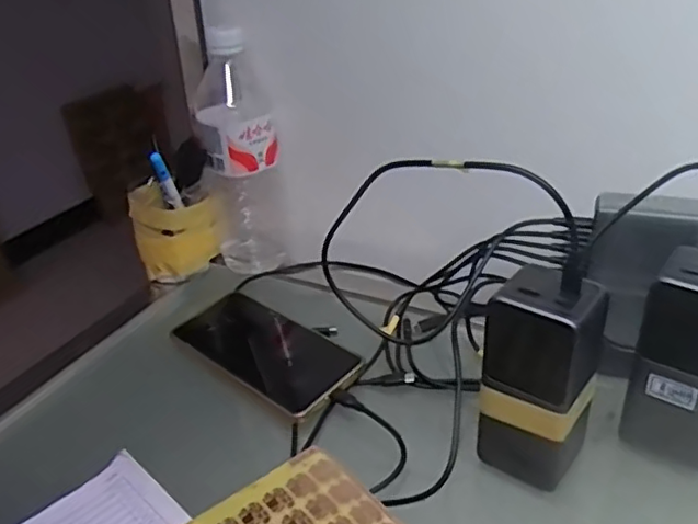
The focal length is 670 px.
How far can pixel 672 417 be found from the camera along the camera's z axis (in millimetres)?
408

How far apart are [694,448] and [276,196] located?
386 mm

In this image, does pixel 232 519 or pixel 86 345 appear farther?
pixel 86 345

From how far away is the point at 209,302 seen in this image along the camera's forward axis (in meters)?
0.573

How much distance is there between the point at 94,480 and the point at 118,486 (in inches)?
0.63

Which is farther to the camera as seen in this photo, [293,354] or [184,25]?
[293,354]

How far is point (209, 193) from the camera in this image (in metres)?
0.603

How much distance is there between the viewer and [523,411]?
1.289ft

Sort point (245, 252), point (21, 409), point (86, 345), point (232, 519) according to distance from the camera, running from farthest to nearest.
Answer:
point (245, 252)
point (86, 345)
point (21, 409)
point (232, 519)

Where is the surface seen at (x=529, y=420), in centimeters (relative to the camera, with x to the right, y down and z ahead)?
(10.5, 9.2, 39.2)

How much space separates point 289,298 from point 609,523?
0.310 m

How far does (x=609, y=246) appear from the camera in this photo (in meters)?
0.474

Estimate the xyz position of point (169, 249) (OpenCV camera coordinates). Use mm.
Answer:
(-157, -11, 586)

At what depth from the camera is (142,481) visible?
42.2cm

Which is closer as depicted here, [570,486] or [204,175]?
[570,486]

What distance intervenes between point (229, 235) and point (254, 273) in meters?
0.043

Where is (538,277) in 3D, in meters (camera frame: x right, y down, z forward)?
(0.107, 0.009, 0.378)

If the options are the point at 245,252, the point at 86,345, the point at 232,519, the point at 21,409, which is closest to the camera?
the point at 232,519

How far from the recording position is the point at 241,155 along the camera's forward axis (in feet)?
1.861

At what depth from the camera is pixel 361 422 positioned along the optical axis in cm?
48.9

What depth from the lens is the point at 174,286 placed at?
61.1 centimetres

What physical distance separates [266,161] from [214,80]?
8.0 cm

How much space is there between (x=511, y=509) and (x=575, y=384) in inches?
6.54
